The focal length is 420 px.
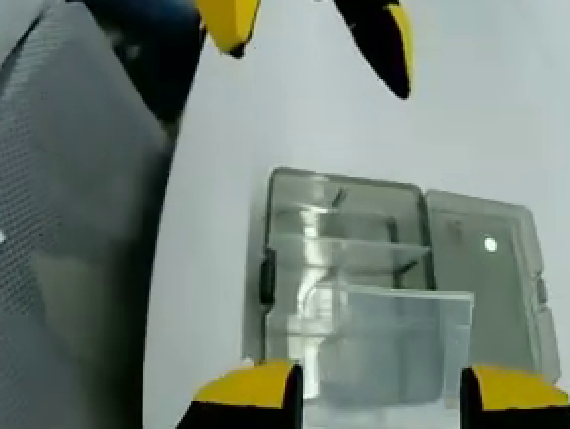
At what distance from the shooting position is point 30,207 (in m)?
0.212

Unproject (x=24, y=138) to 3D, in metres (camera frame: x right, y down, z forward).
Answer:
(-0.152, -0.038, 0.202)

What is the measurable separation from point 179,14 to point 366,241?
73.6cm

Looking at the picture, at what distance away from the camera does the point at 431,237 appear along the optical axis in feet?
1.008

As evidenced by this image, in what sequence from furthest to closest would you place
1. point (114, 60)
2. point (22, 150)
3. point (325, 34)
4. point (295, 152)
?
point (325, 34)
point (295, 152)
point (114, 60)
point (22, 150)

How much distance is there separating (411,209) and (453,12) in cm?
36.6

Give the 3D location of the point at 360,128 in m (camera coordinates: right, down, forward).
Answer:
(0.070, -0.081, 0.381)

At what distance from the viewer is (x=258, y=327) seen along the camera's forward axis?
29.0 centimetres

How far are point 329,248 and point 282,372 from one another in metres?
0.222

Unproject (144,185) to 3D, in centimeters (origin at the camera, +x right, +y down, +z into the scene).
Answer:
(-11.5, -2.1, 32.3)

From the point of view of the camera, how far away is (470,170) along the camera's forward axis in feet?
1.247

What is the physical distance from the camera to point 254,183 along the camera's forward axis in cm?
34.0

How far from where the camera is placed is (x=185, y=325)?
0.283 m

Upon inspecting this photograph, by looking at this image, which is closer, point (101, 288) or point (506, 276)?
point (101, 288)

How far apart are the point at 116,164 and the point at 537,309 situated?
35.2 cm

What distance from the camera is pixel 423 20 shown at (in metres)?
0.480

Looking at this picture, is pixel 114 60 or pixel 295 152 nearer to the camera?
pixel 114 60

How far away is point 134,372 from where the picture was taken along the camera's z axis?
280 millimetres

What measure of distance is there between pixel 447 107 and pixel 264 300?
0.973 ft

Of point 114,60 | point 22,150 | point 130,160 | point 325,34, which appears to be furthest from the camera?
point 325,34

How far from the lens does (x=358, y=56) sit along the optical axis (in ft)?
1.399

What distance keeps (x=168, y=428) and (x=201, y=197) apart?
175mm

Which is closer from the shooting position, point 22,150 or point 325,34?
point 22,150
